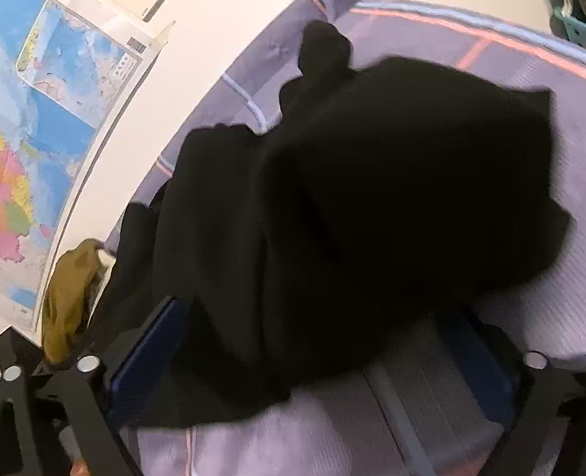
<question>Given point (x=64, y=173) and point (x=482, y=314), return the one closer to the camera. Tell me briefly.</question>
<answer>Point (x=482, y=314), by the look of it.</answer>
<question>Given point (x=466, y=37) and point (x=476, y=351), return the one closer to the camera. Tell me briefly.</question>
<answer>Point (x=476, y=351), by the look of it.</answer>
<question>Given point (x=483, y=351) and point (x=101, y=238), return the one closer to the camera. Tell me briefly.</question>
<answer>Point (x=483, y=351), by the look of it.</answer>
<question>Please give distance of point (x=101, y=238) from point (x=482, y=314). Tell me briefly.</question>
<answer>About 628 millimeters apart.</answer>
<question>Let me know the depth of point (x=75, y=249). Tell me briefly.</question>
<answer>512 millimeters or so.</answer>
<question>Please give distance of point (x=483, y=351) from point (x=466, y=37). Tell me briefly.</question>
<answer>About 178 millimeters apart.</answer>
